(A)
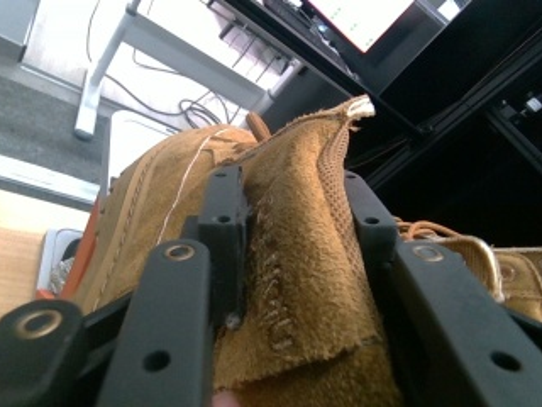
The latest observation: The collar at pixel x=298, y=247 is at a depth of 0.3 feet.
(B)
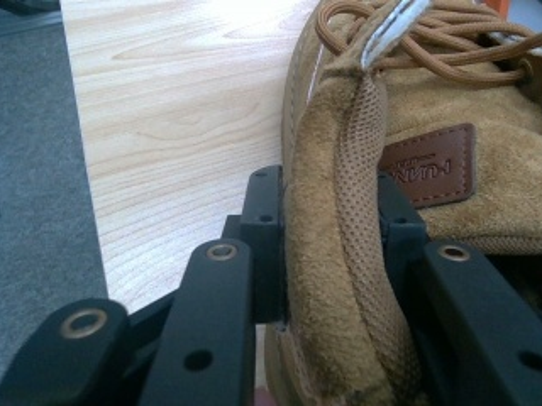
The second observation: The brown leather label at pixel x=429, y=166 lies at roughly 0.3 feet from the camera.
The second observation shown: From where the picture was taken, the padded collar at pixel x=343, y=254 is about 0.2 feet away.
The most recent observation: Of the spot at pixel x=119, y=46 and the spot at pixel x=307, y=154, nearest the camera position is the spot at pixel x=307, y=154.
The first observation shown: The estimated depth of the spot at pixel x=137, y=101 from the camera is 5.7 feet.
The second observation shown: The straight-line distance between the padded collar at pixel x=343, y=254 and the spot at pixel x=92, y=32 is 0.9 feet.
